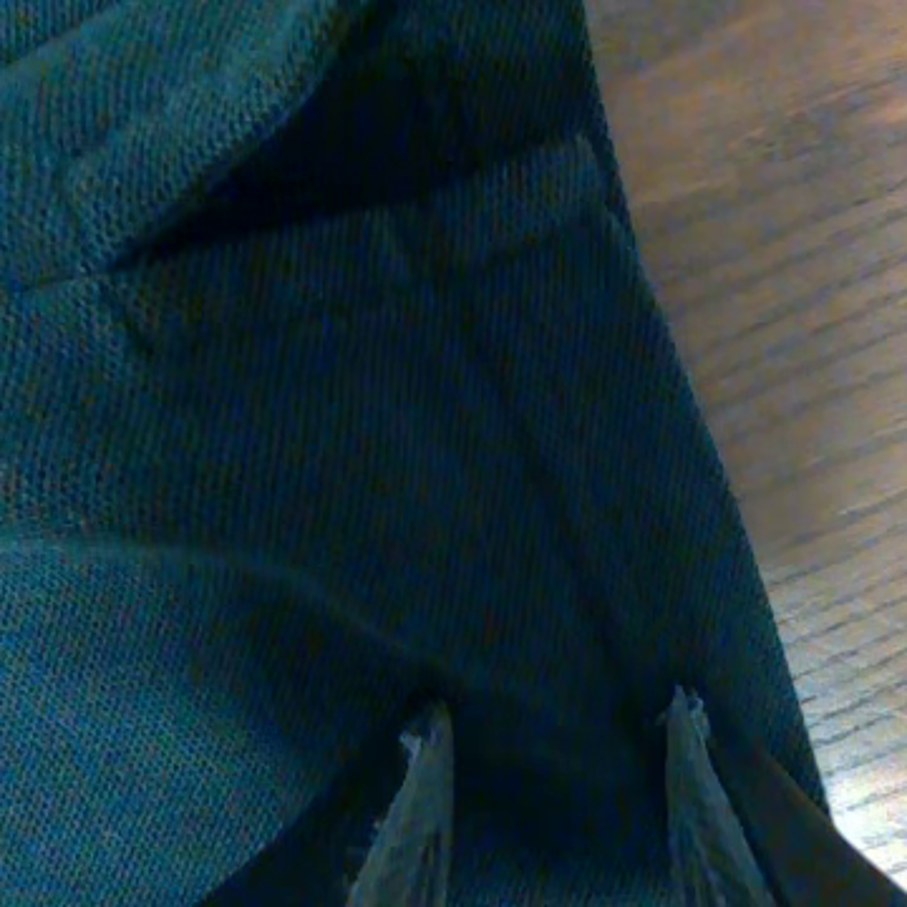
tcp to the garment seen at x=238, y=457 along the approach axis, how far 0.9 cm
Lining up with the garment seen at x=238, y=457 — what's the left/right and up/down move for the gripper? 3.5 cm left and 3.3 cm up
